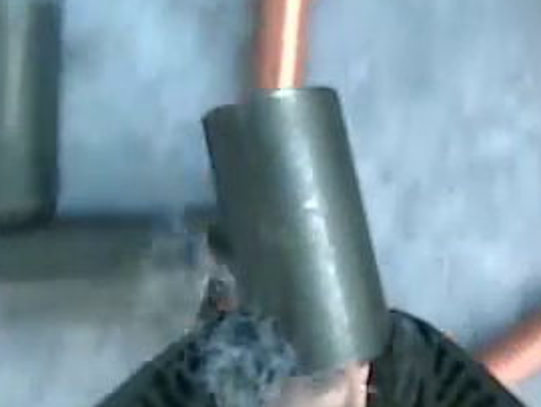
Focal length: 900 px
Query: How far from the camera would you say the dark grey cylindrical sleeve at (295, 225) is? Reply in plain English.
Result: Close to 97 millimetres.
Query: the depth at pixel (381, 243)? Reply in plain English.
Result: Maybe 155 millimetres.
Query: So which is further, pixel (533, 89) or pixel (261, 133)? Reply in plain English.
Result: Pixel (533, 89) is the farther one.
